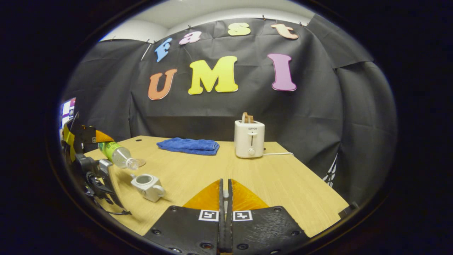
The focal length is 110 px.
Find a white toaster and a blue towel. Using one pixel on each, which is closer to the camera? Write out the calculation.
White toaster: at (249, 131), depth ≈ 46.0 cm
Blue towel: at (202, 147), depth ≈ 56.5 cm
Depths: 46.0 < 56.5
Answer: white toaster
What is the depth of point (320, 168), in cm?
59.1
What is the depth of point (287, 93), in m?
0.593
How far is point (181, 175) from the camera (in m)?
0.326
